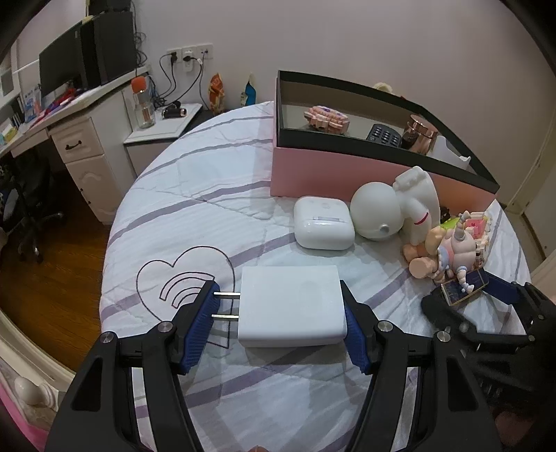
Input: I'd like the distance from the camera to the surface at (232, 202).
Output: The surface at (232, 202) is at a depth of 16.2 centimetres.
Input: I'd like the distance from the camera to the surface at (124, 264).
Output: The distance from the camera to the surface at (124, 264) comes out to 12.0 centimetres.
Input: Which of the surface at (313, 339) or the surface at (108, 196) is the shorter distance from the camera?
Output: Between the surface at (313, 339) and the surface at (108, 196), the lens is nearest to the surface at (313, 339).
